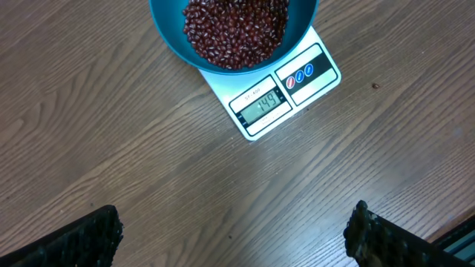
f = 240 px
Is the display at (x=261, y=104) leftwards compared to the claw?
No
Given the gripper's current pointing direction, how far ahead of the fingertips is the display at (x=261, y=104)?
9.3 in
